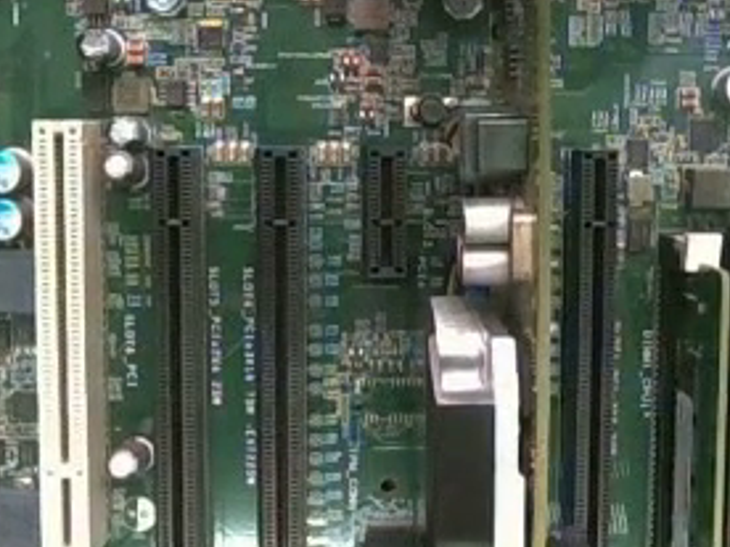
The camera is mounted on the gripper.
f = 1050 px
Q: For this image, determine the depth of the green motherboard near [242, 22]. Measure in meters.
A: 0.21 m
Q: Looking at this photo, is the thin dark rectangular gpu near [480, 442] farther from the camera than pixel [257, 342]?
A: no
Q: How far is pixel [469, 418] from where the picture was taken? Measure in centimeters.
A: 13 cm
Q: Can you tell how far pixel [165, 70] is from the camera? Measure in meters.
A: 0.21 m
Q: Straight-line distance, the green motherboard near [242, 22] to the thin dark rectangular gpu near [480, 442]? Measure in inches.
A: 4 in
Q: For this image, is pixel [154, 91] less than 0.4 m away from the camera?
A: yes
